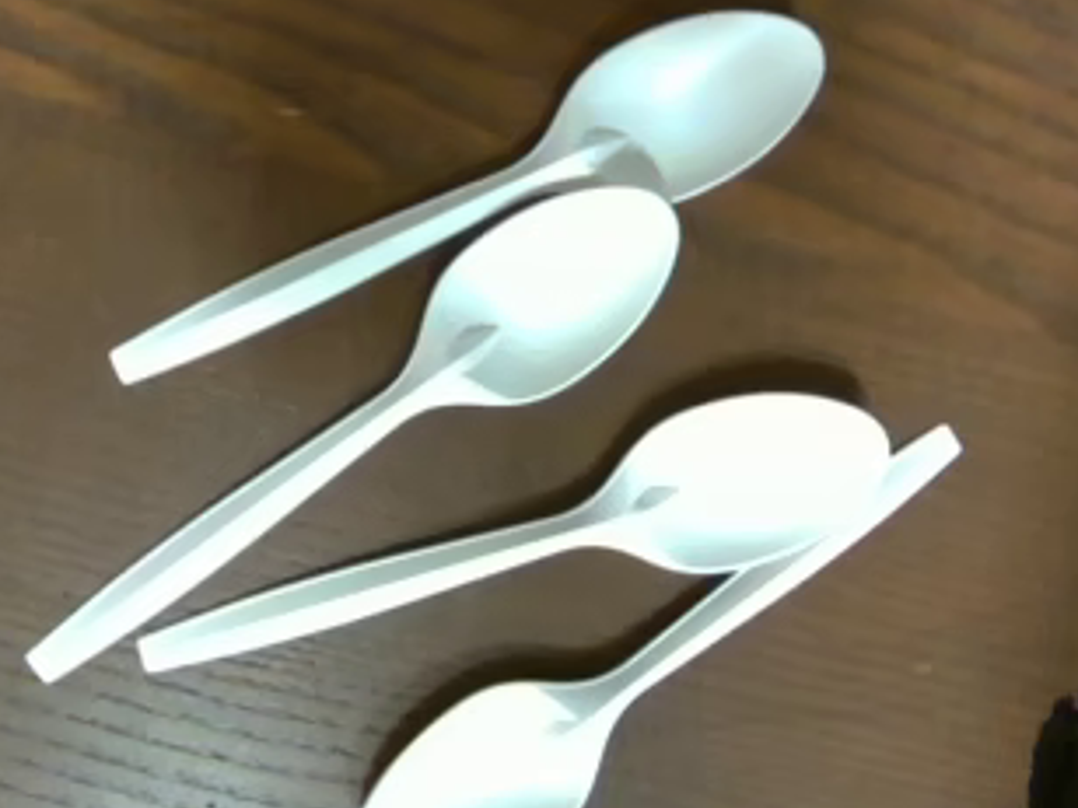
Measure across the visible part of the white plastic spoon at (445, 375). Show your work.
Physical span ≈ 15.6 cm
Opposite edges: (104, 649), (664, 201)
Apparent span = √((664 − 104)² + (649 − 201)²) = 717 px
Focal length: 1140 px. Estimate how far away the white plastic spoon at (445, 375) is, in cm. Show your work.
Distance = focal length × physical span ÷ apparent span = 1140 × 15.6 ÷ 717 = 24.8 cm
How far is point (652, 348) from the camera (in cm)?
26.2
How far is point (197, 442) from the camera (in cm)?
25.0
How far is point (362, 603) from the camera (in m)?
0.251
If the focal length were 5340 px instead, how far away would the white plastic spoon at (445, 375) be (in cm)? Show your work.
Distance = focal length × physical span ÷ apparent span = 5340 × 15.6 ÷ 717 = 116.2 cm
